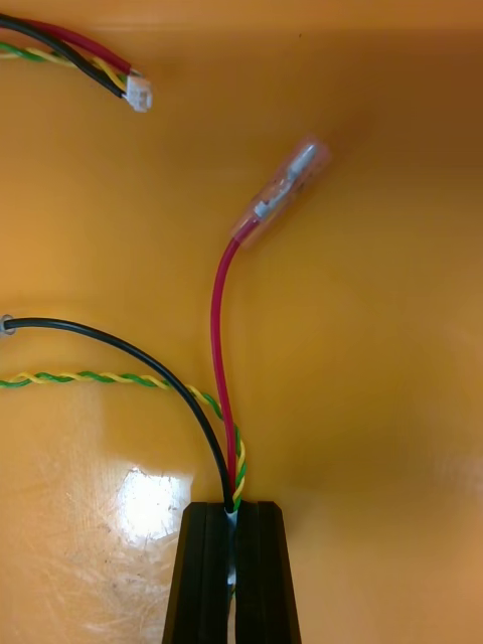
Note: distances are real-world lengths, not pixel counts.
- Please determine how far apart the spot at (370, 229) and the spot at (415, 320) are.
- About 2.1 cm apart.
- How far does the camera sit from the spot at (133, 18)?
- 7.0 cm or so.
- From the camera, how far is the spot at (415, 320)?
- Depth: 8.3 cm.
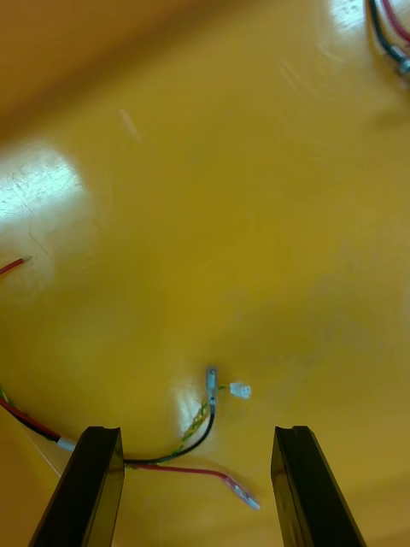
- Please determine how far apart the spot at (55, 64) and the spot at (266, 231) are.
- About 9.2 cm apart.
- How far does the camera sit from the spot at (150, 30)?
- 11.0 cm or so.
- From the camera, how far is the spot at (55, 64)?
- Depth: 10.9 cm.
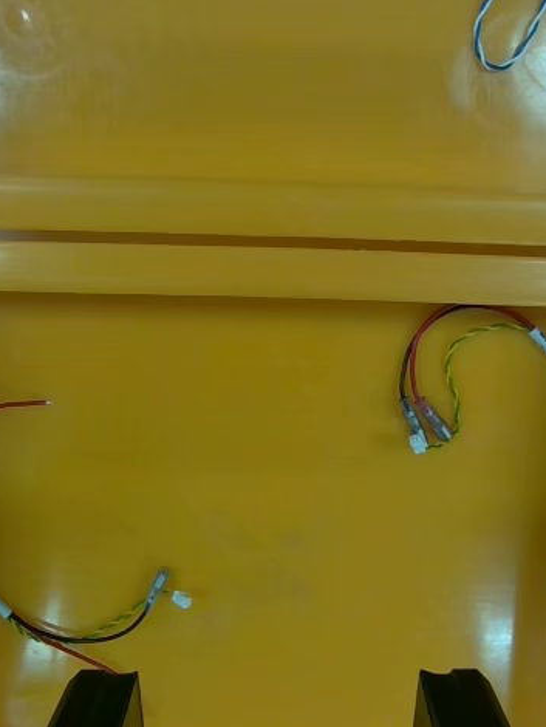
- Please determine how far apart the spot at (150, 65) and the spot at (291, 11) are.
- About 5.6 cm apart.
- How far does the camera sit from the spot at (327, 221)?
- 18.4 cm or so.
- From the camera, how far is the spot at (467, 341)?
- Depth: 25.8 cm.
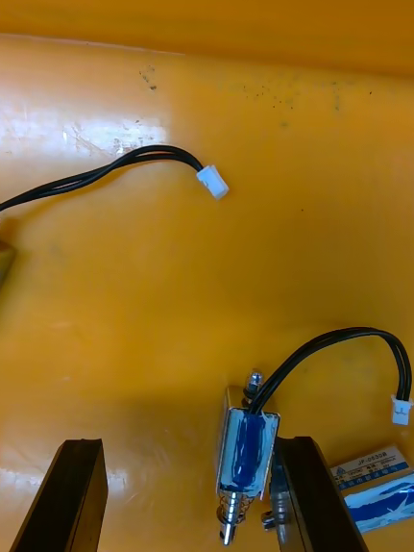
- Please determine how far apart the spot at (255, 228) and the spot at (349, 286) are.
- About 3.4 cm apart.
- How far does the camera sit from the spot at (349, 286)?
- 11.8 cm or so.
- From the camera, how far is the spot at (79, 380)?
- Depth: 12.2 cm.
